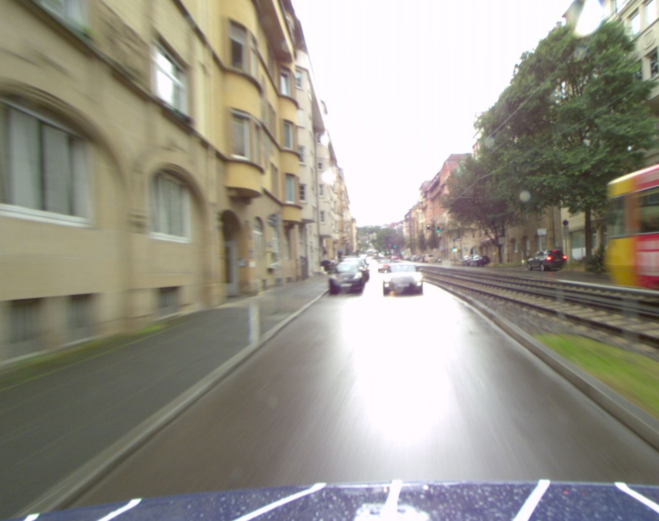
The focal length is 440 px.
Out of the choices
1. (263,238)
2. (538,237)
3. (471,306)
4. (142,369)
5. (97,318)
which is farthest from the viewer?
(538,237)

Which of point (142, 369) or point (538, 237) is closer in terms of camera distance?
point (142, 369)

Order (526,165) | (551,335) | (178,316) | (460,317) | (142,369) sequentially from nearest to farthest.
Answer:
(142,369) → (551,335) → (460,317) → (178,316) → (526,165)

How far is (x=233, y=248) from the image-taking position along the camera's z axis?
17760 millimetres

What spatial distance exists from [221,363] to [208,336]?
97.2 inches

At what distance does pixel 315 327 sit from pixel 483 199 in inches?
1427

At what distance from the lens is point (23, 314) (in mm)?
7157

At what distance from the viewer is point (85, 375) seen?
6.76 m

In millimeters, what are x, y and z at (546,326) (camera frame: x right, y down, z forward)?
(4806, 1449, 8898)

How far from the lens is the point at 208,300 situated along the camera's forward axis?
44.6ft

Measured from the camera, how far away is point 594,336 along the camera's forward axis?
7.73m

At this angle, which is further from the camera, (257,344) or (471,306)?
(471,306)

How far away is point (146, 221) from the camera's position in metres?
10.7

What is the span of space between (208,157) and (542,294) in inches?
463

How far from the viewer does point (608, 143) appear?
20.9 metres

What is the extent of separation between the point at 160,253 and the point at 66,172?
3.20 metres

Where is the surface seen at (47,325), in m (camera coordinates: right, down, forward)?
(-4.09, 0.98, 7.30)

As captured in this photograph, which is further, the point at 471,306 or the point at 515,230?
the point at 515,230

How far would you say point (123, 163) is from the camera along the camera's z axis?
9264 mm

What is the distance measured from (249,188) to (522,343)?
11.8 m

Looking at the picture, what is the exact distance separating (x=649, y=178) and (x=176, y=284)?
11.9 meters

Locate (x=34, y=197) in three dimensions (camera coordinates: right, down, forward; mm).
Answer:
(-4539, -995, 7769)

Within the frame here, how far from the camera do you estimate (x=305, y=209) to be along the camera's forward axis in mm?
31438
